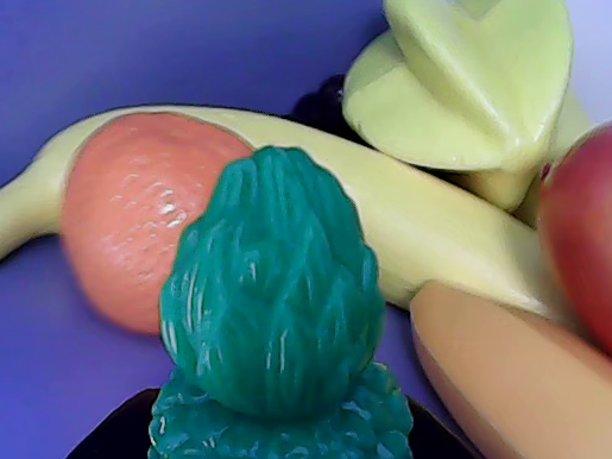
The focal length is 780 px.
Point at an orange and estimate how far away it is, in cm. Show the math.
Pixel: (146, 215)
Endpoints: (89, 299), (182, 117)
Apparent size = √((182 − 89)² + (299 − 117)²) = 204 px
Real size ≈ 4.5 cm
Distance from the camera = focal length × real size ÷ apparent size = 780 × 4.5 ÷ 204 = 17.2 cm
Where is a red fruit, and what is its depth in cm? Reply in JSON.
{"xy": [605, 246], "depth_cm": 13.8}
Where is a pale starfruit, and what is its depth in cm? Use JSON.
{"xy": [473, 85], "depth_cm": 18.9}
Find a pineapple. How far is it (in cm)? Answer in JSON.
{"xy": [277, 388], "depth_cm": 8.9}
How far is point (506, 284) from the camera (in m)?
0.176
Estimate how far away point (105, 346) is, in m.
0.173
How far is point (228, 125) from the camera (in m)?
0.199
